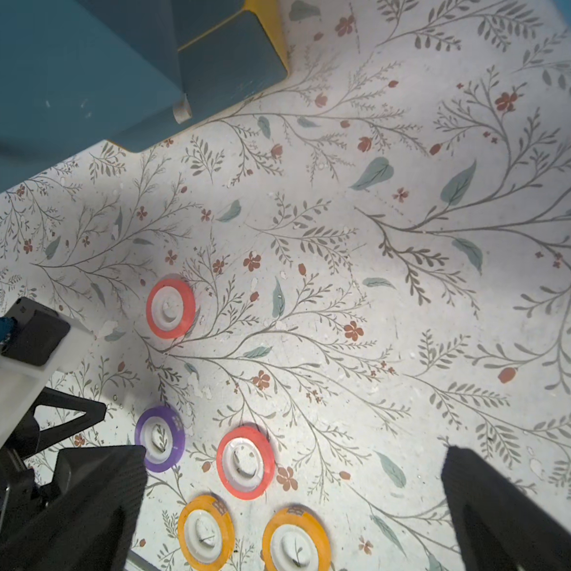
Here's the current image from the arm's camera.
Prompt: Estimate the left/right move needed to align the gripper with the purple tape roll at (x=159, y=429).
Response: Relative to the jaws, the side-to-side position of the purple tape roll at (x=159, y=429) is 13.2 centimeters left.

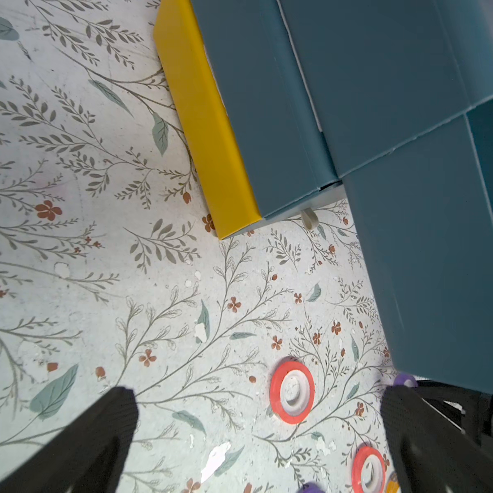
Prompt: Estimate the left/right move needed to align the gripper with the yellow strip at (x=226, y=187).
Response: Relative to the jaws, the side-to-side position of the yellow strip at (x=226, y=187) is 3.3 centimeters left.

